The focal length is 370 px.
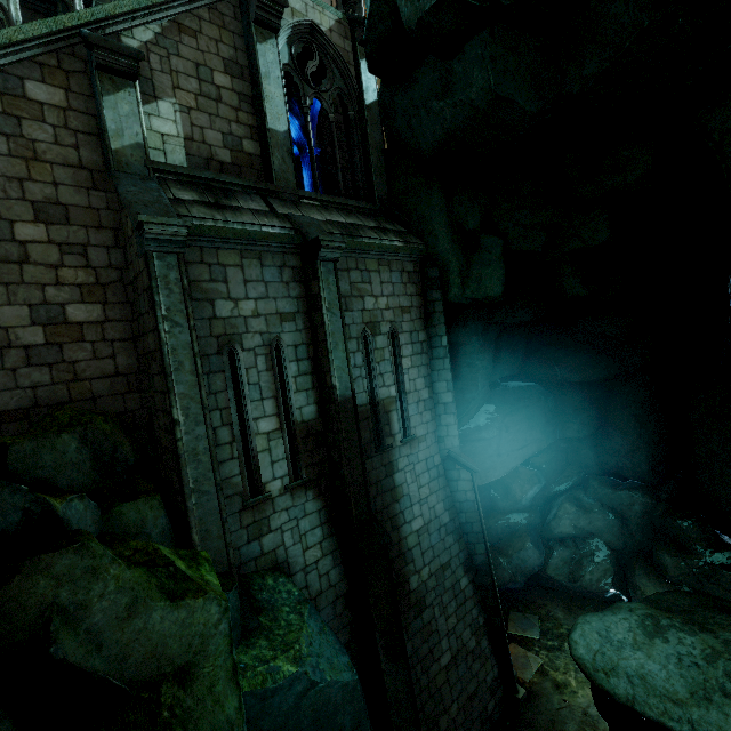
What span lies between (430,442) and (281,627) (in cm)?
592

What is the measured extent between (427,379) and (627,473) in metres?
10.8

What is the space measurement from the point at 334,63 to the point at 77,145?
7.17 m

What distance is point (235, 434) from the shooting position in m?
6.91

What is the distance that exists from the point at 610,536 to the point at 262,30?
2035 centimetres

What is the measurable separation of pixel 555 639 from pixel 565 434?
25.0 feet

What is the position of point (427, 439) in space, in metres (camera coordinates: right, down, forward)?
(1.79, 2.12, 10.50)

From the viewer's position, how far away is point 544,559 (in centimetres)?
1569

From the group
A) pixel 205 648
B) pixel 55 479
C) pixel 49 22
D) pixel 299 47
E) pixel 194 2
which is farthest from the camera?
pixel 299 47

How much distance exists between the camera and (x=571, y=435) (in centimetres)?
1582

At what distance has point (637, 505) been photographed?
48.0ft

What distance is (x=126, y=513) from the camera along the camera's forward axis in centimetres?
508

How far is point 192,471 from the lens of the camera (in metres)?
5.88

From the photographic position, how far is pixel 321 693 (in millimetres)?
5512

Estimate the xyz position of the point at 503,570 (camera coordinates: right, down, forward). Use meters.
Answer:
(5.87, 8.75, 15.59)

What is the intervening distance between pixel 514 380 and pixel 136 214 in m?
16.6

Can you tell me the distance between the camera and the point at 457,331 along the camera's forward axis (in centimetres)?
1149

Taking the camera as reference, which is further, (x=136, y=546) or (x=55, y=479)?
(x=55, y=479)

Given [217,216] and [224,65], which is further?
[224,65]

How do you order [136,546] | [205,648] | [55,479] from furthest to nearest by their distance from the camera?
[55,479], [136,546], [205,648]

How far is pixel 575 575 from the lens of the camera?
49.5 feet

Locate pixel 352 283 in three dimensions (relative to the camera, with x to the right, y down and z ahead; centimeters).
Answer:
(-32, -199, 891)
